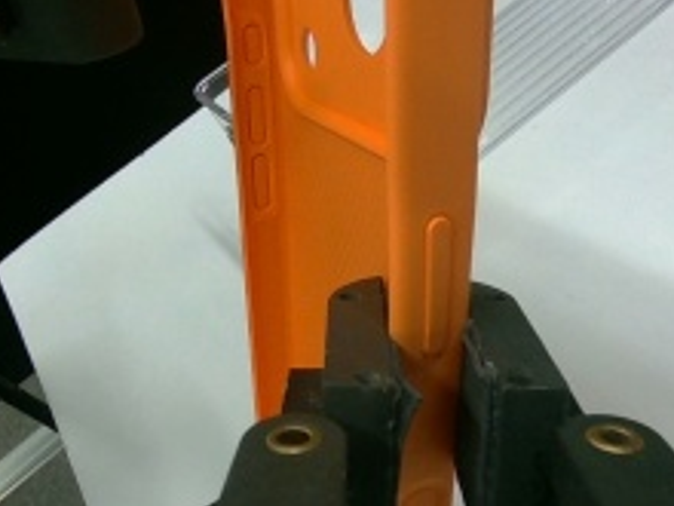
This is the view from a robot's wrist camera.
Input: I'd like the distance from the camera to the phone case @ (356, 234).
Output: 9.9 centimetres
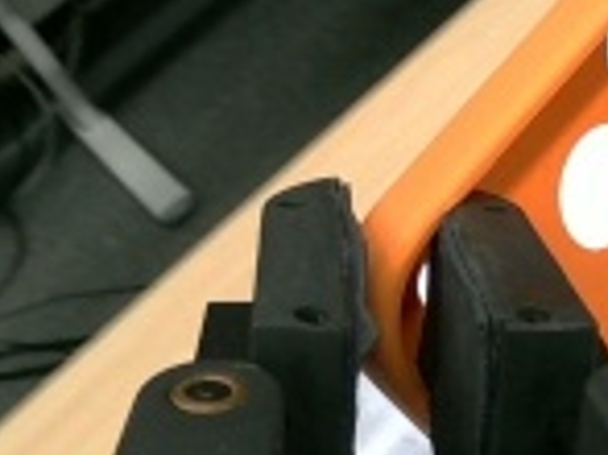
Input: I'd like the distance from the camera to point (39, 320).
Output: 151.2 centimetres
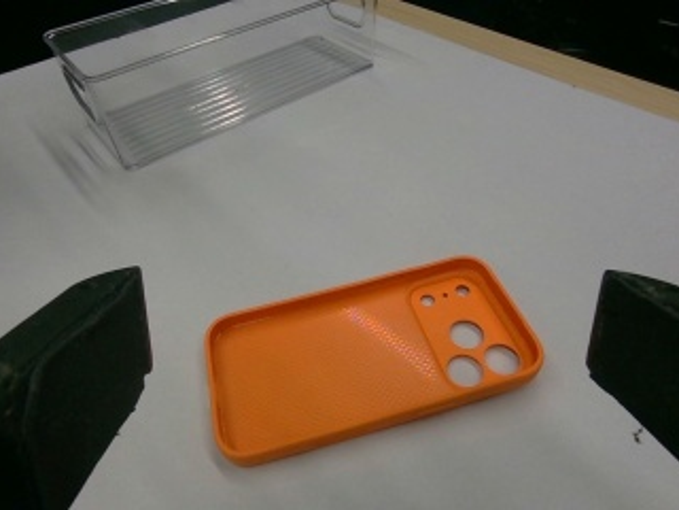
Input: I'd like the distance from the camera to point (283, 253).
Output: 27.9 centimetres
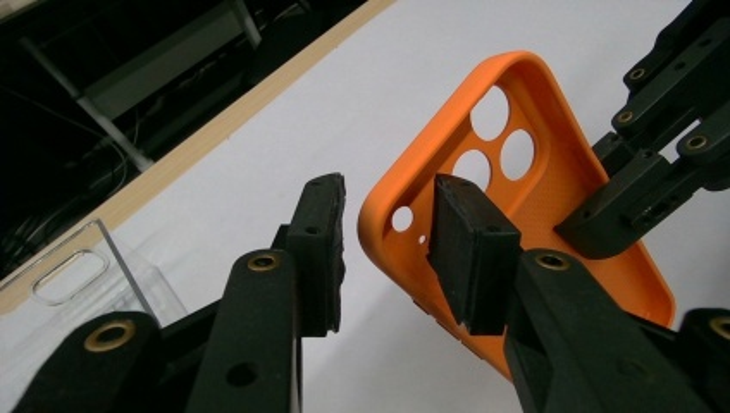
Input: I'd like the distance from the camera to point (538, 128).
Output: 12.5 centimetres
